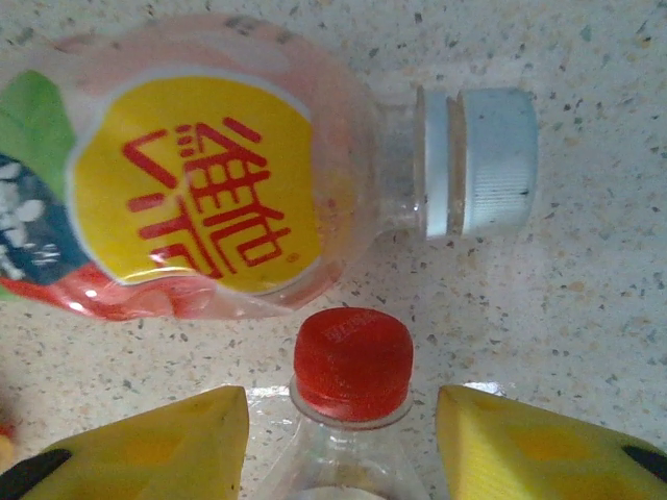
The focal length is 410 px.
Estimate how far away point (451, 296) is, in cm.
13.0
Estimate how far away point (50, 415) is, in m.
0.173
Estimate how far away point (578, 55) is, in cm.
10.8
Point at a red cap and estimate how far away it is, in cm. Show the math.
Pixel: (352, 353)
Edge pixels: (294, 364), (412, 364)
Span in the image = 412 − 294 = 118 px
Physical span ≈ 2.9 cm
Distance from the camera = focal length × physical span / span in the image = 410 × 2.9 / 118 = 10.1 cm
